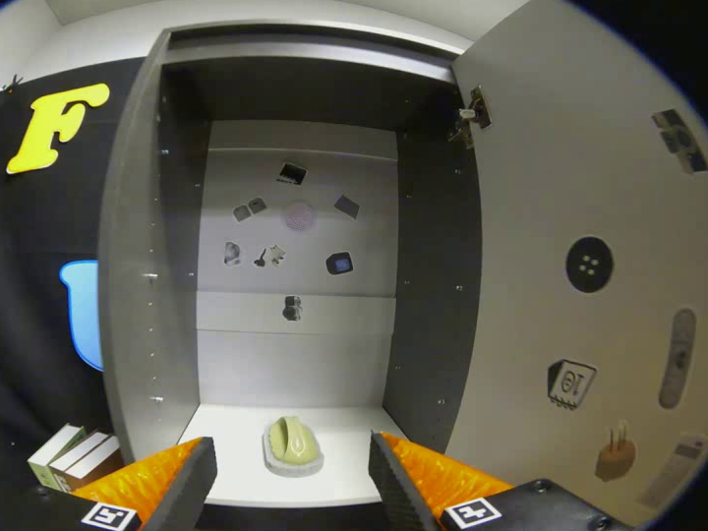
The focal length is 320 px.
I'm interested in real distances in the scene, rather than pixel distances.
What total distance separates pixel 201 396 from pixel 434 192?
0.560m

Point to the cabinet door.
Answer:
(602, 272)

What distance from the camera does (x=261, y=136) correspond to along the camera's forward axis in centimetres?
54.7

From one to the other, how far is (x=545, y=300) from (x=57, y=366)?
920 millimetres

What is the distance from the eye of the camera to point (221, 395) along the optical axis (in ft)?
1.660

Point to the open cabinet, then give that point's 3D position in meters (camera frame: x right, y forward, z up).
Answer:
(296, 331), at (-0.099, 0.544, -0.132)

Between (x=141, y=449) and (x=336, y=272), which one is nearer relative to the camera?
(x=141, y=449)

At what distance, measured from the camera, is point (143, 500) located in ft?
0.199

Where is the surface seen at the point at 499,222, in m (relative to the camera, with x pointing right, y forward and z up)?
(0.145, 0.297, 0.052)

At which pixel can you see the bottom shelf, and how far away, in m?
[239,469], 0.305 m

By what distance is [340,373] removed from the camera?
558 millimetres

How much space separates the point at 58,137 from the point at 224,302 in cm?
71.3

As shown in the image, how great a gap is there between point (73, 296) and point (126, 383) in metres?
0.517

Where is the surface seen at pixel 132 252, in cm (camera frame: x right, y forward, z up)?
(-21.0, 25.8, 2.2)

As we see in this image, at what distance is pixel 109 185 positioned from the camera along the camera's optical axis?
21.9cm

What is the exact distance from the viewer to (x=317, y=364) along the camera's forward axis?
0.549 metres

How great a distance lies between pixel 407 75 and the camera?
0.328 metres

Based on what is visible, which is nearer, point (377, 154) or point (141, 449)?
point (141, 449)

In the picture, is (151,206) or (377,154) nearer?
(151,206)

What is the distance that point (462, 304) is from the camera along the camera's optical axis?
36.2 centimetres
